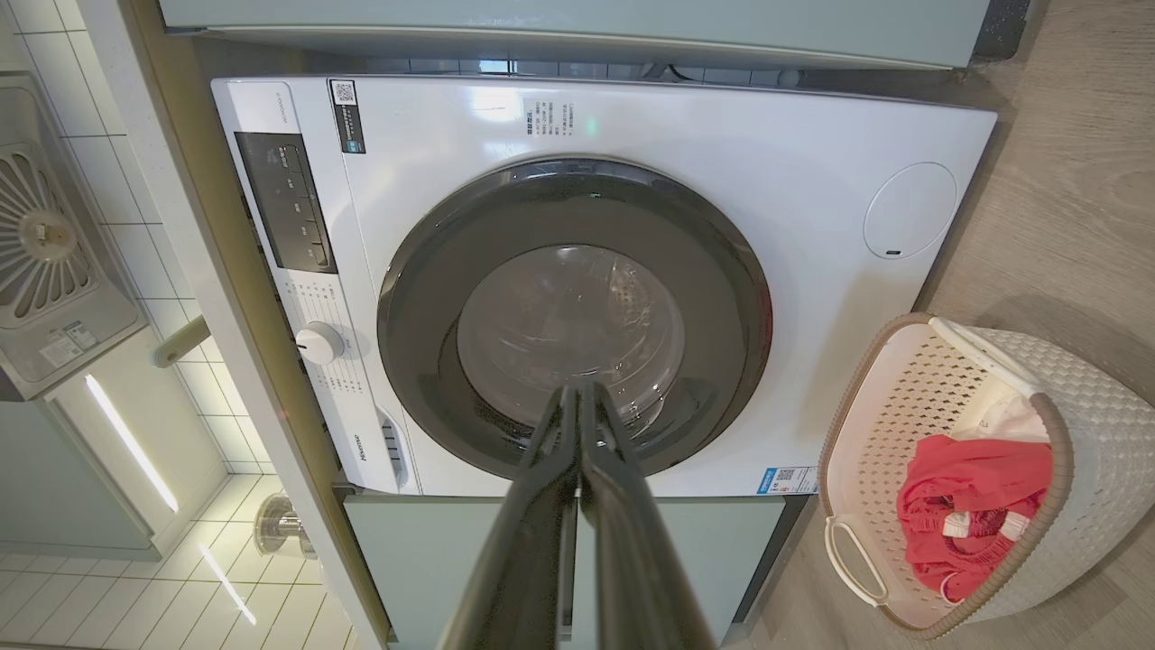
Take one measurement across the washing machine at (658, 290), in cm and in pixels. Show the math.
True span ≈ 82.1 cm
Edge pixels: (274, 281), (915, 297)
Span in pixels = √((915 − 274)² + (297 − 281)²) = 641 px
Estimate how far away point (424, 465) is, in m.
0.680
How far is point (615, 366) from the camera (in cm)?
62.3
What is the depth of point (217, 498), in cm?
136.0
